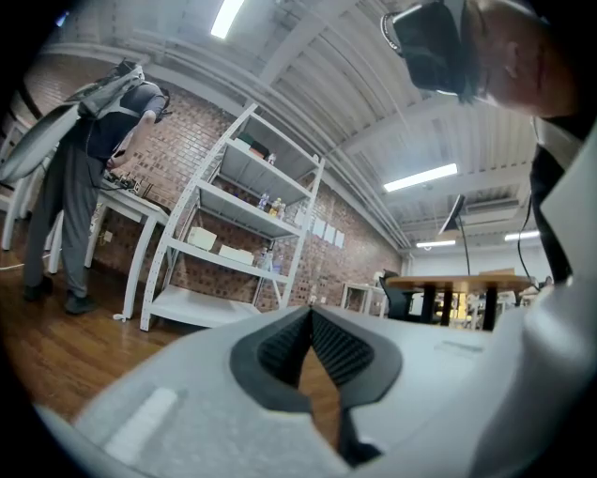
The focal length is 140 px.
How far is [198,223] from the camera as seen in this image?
1248 millimetres

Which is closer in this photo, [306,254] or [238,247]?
[238,247]

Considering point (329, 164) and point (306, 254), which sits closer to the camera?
point (306, 254)

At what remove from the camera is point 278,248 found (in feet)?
5.758

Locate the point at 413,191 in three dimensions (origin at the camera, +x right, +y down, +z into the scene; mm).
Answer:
(2410, -1002, 2395)

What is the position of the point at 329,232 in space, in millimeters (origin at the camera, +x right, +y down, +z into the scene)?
(502, -108, 2295)

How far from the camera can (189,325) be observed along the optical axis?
83.0cm

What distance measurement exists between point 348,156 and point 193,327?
2.875 meters

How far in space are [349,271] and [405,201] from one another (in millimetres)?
1914

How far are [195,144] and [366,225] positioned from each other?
3339mm

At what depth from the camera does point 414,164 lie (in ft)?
6.103

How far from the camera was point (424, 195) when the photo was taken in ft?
7.216

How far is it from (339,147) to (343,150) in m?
0.132

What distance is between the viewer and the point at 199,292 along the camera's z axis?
1181 mm

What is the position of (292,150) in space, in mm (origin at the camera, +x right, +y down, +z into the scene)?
(-66, -923, 1336)

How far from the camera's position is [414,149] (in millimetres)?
1622

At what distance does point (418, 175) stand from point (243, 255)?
2.436m

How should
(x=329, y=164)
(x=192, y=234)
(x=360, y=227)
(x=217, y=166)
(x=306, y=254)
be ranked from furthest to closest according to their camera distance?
(x=360, y=227)
(x=329, y=164)
(x=306, y=254)
(x=217, y=166)
(x=192, y=234)

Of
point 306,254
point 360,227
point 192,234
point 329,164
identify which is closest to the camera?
point 192,234

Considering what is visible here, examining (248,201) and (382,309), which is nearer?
(248,201)

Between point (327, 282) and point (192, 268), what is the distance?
6.033ft

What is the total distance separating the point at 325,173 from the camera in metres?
2.368

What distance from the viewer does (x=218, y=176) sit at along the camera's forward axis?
4.457ft
